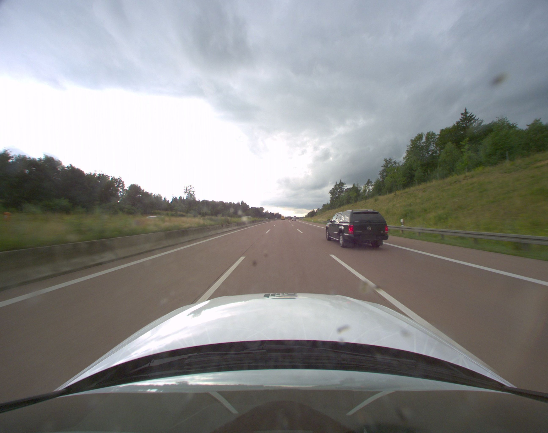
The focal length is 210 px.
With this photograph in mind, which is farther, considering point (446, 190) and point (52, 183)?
point (52, 183)

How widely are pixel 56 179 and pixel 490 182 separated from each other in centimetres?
6613

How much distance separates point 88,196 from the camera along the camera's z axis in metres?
42.1

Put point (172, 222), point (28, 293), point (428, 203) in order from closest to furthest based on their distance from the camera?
1. point (28, 293)
2. point (172, 222)
3. point (428, 203)

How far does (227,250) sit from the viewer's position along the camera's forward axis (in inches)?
378

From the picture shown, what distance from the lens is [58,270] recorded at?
5.65 m

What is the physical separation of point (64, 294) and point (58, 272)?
7.11ft

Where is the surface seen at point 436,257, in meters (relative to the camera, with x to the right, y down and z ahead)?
(5.77, 1.50, 7.44)

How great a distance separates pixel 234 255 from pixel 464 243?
1112 cm

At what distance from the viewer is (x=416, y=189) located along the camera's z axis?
33.7 m

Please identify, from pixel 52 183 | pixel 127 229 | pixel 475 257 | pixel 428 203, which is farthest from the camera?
pixel 52 183

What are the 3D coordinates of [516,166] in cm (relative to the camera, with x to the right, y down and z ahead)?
(2367, -473, 2035)

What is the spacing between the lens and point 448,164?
1796 inches

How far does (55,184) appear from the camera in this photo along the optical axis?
38098 millimetres

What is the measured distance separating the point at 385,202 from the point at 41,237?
41.6m

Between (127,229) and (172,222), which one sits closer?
(127,229)

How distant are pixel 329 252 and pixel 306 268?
2.95 meters

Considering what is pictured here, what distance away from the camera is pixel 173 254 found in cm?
886

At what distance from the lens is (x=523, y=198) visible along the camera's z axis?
1427cm

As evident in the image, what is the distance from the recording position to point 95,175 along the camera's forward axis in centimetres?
5030

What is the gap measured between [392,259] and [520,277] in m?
2.85

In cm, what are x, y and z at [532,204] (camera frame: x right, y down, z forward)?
(1618, -66, 1301)

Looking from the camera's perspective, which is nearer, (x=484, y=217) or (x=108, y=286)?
(x=108, y=286)
